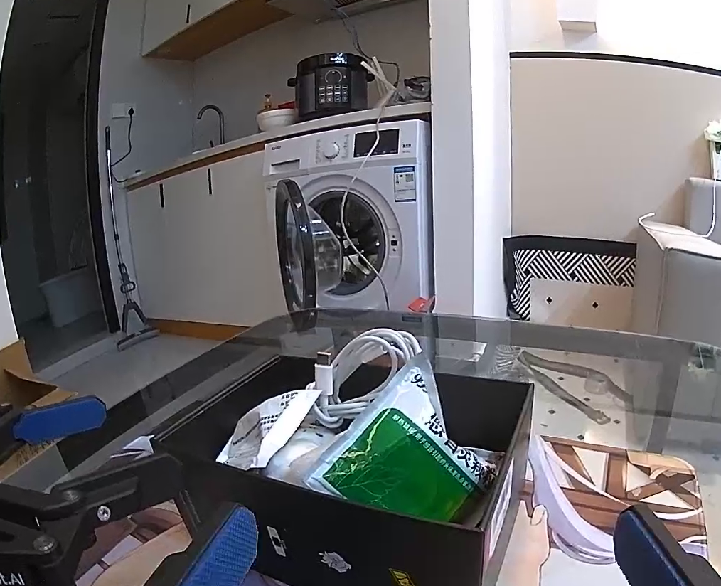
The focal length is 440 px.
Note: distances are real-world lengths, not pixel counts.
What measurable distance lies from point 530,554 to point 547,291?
1.622m

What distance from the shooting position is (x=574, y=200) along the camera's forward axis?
1.538 metres

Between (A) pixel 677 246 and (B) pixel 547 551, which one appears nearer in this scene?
(B) pixel 547 551

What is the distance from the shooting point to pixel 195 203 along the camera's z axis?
191.1cm

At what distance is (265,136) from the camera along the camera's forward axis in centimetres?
158.3

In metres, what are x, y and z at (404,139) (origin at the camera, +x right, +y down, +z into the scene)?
(0.116, -0.464, 1.255)

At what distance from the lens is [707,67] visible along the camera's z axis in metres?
1.126

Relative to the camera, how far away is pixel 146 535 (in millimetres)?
227

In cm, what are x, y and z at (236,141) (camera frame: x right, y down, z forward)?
(-52.1, -63.6, 168.4)

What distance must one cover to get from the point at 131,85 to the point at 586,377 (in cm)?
265.8

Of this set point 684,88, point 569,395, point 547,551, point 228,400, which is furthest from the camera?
point 684,88

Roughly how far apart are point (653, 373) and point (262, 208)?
154.2 centimetres

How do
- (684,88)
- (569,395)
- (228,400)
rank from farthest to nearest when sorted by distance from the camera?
(684,88), (569,395), (228,400)

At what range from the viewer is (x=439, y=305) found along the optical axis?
136.0 centimetres

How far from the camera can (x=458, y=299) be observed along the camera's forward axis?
1.328m

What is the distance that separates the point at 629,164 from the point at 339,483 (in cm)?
169.4

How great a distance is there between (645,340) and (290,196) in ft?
3.092

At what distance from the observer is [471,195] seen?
1.234 m

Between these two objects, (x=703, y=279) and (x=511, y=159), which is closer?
(x=703, y=279)

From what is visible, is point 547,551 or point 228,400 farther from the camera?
point 228,400

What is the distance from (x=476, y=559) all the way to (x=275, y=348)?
1.495 ft

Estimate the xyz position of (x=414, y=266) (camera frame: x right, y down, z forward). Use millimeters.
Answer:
(162, -83, 1335)

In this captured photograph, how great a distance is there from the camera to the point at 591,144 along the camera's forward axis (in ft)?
4.758
